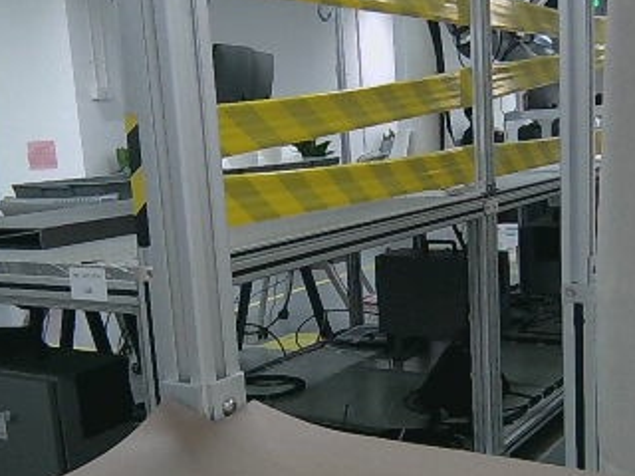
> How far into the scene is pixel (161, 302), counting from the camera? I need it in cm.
49.8 cm
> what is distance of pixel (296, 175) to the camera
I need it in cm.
166.3 cm
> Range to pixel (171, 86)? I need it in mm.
493 mm
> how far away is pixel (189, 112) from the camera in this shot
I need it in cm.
49.8 cm
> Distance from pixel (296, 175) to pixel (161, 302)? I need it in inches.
46.3 in
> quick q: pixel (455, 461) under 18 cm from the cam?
No
